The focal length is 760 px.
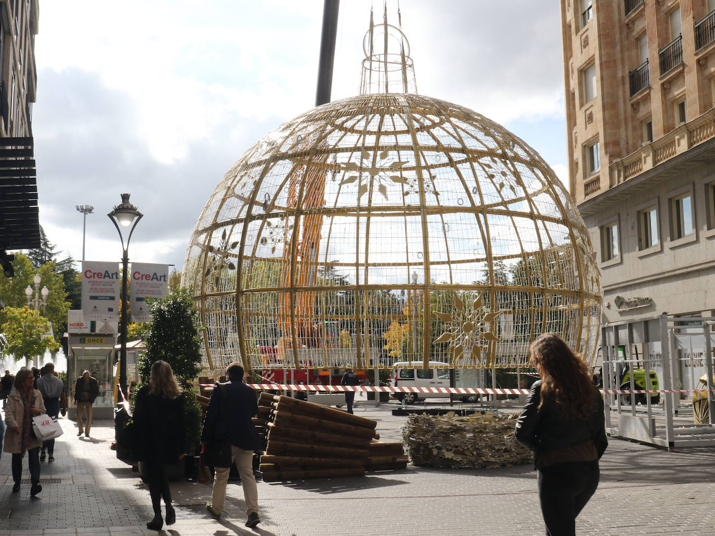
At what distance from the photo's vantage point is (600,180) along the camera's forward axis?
30.3 m

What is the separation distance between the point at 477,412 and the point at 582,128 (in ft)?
72.7

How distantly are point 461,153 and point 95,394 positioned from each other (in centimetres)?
1259

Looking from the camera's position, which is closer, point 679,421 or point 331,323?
point 331,323

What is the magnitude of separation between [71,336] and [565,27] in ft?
80.9

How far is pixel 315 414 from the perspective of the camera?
1115 cm

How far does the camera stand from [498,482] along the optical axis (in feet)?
33.5

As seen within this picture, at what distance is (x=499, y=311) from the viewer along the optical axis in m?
9.97

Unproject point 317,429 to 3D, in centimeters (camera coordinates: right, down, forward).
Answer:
(-58, 237, 1106)

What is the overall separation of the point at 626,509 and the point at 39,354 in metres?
44.8

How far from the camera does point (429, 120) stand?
10975mm

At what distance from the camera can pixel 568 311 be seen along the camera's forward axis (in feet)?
35.2

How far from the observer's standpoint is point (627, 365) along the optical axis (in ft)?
82.5

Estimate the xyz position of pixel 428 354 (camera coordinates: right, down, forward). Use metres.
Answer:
(0.90, 1.11, 9.66)

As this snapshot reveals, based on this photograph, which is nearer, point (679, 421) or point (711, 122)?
point (679, 421)

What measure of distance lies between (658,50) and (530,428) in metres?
26.0

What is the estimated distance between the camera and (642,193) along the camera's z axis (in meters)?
27.5

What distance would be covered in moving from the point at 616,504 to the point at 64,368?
6312 centimetres

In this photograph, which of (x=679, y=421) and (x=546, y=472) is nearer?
(x=546, y=472)

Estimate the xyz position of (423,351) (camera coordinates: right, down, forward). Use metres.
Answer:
(0.84, 1.07, 9.68)

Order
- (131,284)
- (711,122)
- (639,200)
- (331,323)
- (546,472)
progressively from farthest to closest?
1. (639,200)
2. (711,122)
3. (131,284)
4. (331,323)
5. (546,472)

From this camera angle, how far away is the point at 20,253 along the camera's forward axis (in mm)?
72155

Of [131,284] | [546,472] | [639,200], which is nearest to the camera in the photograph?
[546,472]
